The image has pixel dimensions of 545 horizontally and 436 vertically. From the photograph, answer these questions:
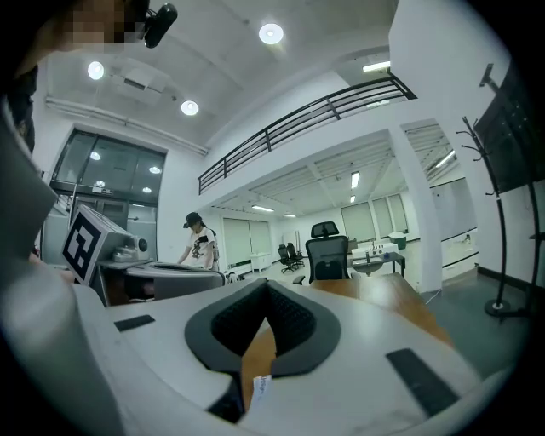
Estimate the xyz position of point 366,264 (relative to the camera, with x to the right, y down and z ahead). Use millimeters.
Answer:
(1307, 640, 1434)

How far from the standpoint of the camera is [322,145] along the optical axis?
6.004 feet

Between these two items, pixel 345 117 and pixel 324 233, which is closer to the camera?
pixel 324 233

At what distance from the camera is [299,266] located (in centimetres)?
538.9

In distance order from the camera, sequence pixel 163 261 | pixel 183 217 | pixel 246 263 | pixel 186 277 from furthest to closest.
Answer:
pixel 246 263 > pixel 183 217 > pixel 163 261 > pixel 186 277

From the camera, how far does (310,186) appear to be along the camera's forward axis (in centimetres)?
362.7

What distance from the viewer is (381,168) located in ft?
9.281

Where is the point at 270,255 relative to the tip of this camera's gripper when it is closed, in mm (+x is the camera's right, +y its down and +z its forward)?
(58, 1904, 6183)

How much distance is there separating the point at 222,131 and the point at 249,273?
5819 millimetres

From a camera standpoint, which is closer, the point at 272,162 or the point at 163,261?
the point at 272,162

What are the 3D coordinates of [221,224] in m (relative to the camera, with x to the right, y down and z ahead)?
(-1.885, 0.299, 4.938)

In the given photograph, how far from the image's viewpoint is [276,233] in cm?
675.6

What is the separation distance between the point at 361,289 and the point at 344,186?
165.36 inches

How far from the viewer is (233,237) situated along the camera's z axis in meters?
5.478

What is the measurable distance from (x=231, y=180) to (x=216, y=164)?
1.261 m

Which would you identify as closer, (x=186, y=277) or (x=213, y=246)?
(x=186, y=277)

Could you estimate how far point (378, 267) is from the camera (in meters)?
1.359

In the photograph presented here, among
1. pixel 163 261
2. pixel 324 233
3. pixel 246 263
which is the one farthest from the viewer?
pixel 246 263

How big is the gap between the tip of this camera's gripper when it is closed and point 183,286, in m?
0.081

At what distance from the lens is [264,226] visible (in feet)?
23.053

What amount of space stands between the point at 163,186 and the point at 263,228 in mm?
4968

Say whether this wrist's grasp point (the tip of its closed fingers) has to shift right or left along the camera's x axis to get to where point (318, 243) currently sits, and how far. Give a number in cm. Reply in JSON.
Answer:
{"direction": "right", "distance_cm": 60.7}

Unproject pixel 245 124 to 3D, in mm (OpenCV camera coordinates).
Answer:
(-708, -2766, 3354)

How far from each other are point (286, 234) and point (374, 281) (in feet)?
19.306

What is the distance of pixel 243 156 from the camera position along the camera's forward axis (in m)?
3.050

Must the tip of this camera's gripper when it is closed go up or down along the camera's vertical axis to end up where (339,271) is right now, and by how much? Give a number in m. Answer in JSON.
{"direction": "down", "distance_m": 0.556}

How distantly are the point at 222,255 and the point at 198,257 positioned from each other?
11.277 feet
